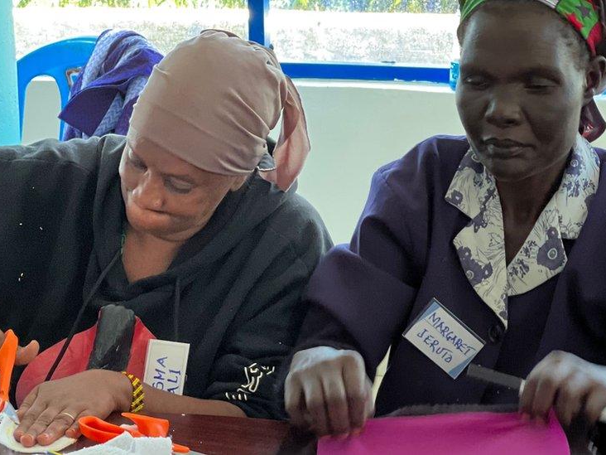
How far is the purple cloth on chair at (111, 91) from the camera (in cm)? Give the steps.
Edges: (135, 31), (84, 138)
Real size ≈ 30.1 cm
Size in the image = √((135 − 84)² + (138 − 31)²) = 119 px
Focal length ≈ 890 px
Depth = focal length × real size / size in the image = 890 × 30.1 / 119 = 225.1 cm
